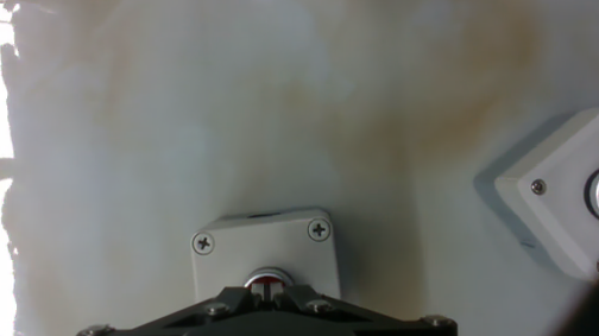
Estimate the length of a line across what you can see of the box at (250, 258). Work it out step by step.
True size: about 7.2 cm
Edge pixels: (191, 264), (335, 251)
Apparent size = sqrt((335 - 191)^2 + (264 - 251)^2) = 145 px
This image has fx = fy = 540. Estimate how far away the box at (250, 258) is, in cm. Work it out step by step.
Depth = focal length * true size / apparent size = 540 * 7.2 / 145 = 26.8 cm
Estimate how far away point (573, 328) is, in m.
0.341
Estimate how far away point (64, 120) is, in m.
0.363
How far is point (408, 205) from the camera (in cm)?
34.9
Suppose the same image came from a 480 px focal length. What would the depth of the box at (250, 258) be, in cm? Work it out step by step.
Depth = focal length * true size / apparent size = 480 * 7.2 / 145 = 23.8 cm
